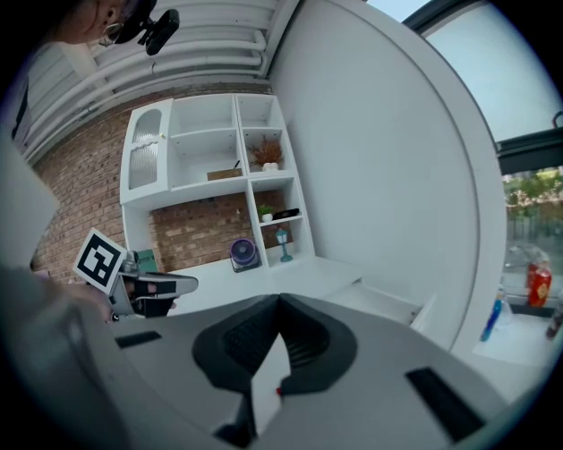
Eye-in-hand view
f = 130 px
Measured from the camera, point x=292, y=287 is 47 cm away.
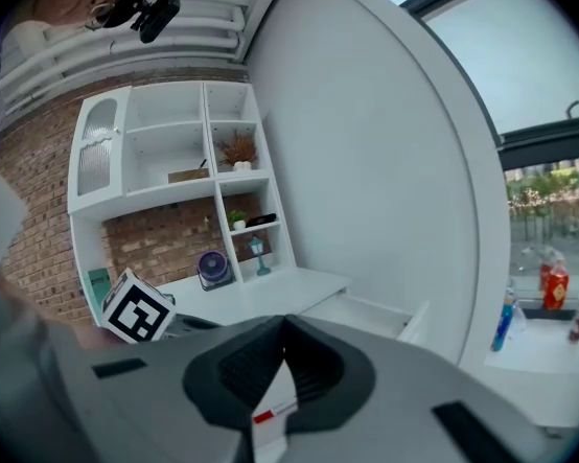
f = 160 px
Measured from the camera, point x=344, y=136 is 56 cm away.
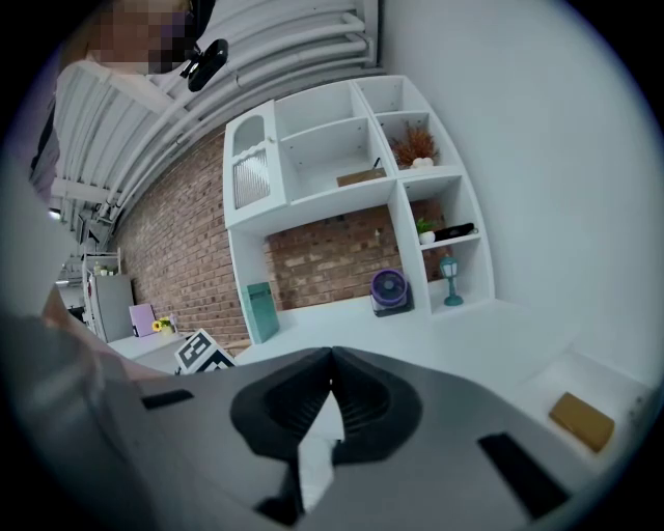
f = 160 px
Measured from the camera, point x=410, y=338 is 40 cm away.
